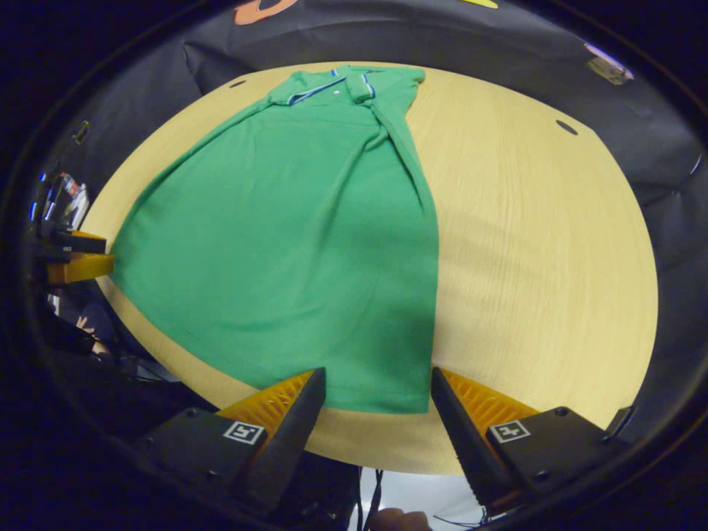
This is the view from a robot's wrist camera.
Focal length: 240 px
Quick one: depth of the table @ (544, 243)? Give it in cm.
15.0 centimeters
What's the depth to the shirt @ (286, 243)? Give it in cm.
17.2 centimeters
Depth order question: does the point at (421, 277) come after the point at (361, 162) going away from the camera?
no
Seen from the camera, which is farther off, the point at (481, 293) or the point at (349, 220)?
the point at (349, 220)
